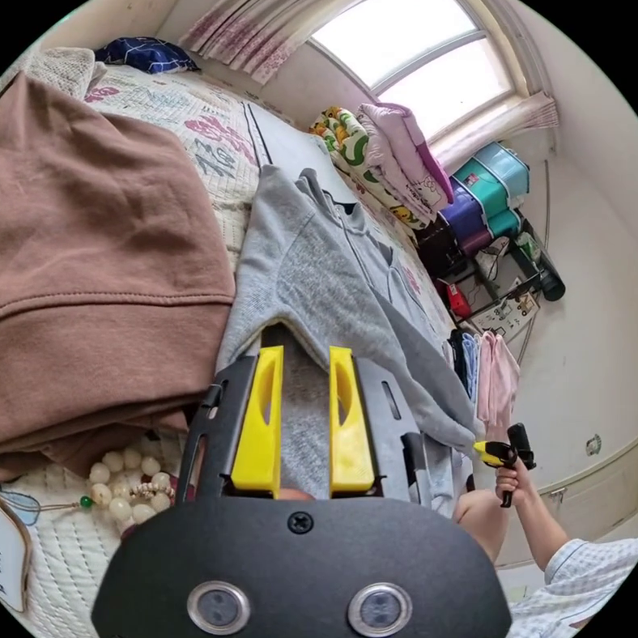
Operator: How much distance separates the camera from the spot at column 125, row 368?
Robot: About 4.0 in.
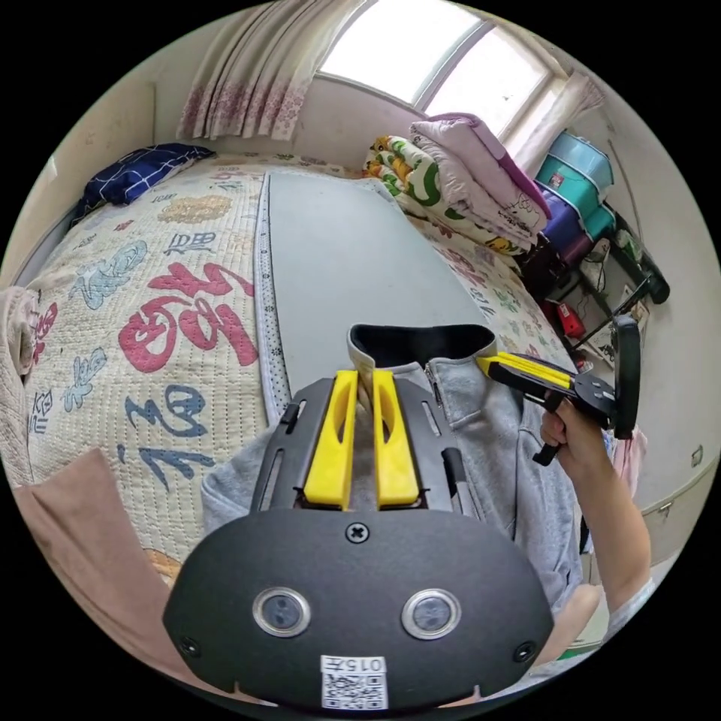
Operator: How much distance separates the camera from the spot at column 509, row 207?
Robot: About 28.9 in.
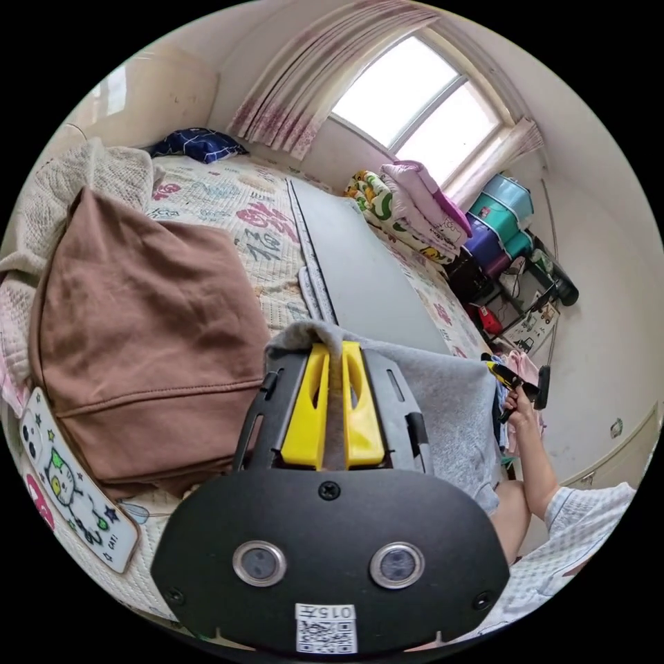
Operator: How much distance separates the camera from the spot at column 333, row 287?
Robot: About 18.1 in.
